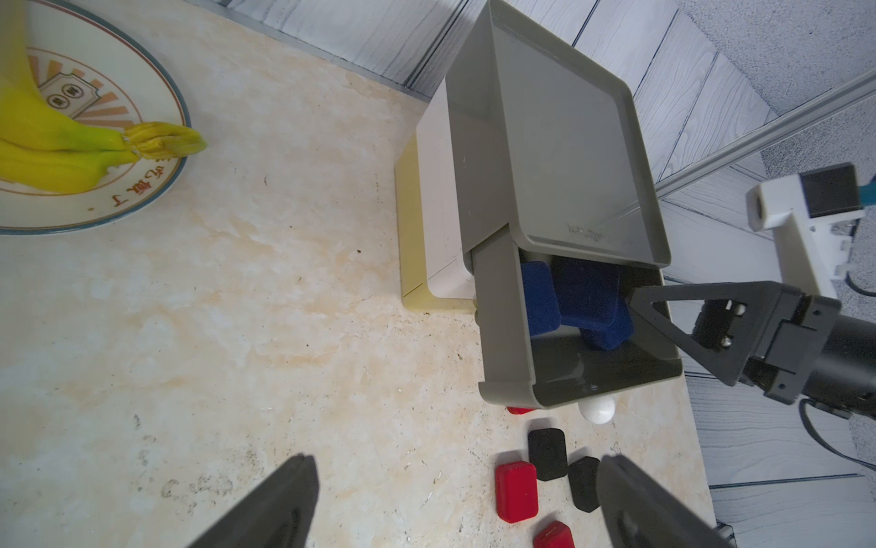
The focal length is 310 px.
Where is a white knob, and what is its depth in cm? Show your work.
Position in the image: (600, 415)
Endpoints: (581, 413), (615, 407)
Apparent span = sqrt((615 - 581)^2 + (413 - 407)^2) = 35 px
Real span ≈ 2.8 cm
Distance = focal length * real span / apparent span = 310 * 2.8 / 35 = 24.8 cm
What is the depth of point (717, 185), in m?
0.683
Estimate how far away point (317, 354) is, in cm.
31.7
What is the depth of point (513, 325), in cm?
20.8
